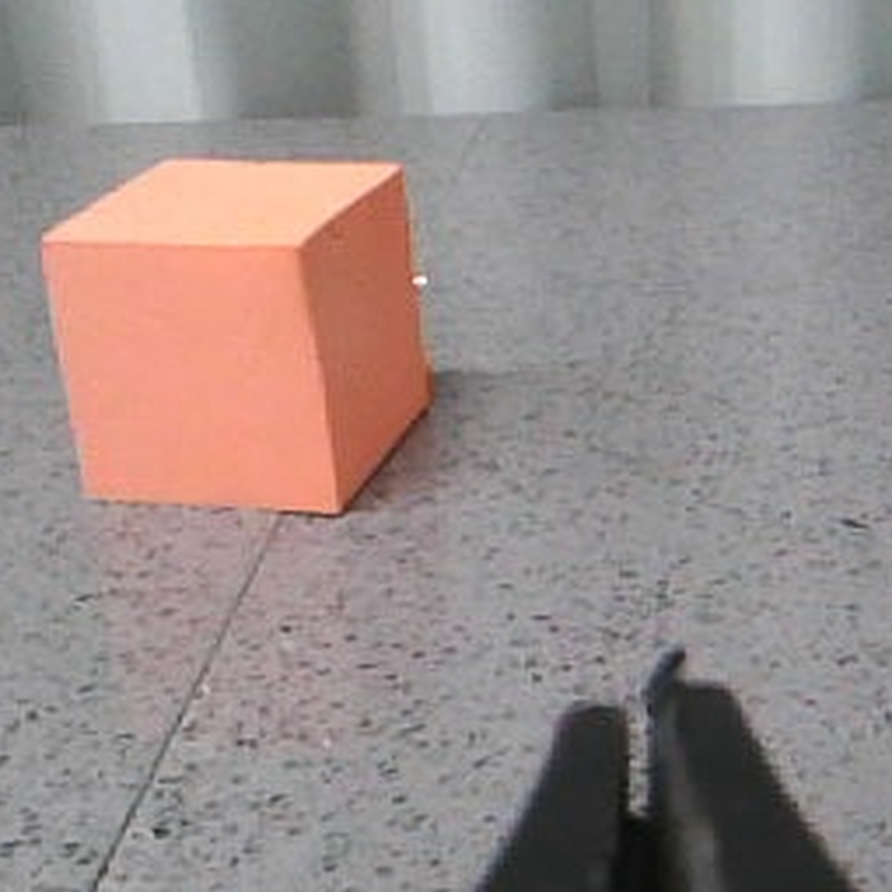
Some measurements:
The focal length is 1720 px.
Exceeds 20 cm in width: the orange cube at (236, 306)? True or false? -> False
